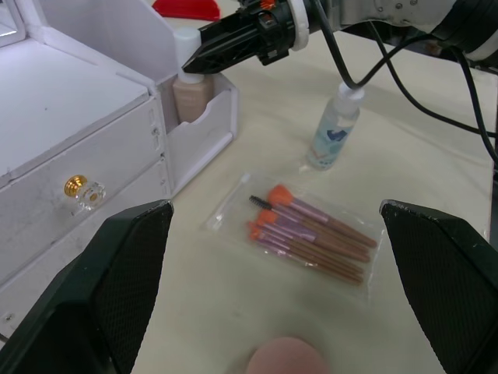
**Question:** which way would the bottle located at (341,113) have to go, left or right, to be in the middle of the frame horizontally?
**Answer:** left

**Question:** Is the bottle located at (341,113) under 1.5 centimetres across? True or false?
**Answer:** false

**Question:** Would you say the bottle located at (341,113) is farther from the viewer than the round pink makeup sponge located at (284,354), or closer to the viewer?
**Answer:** farther

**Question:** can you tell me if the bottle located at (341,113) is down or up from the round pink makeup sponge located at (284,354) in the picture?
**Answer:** up

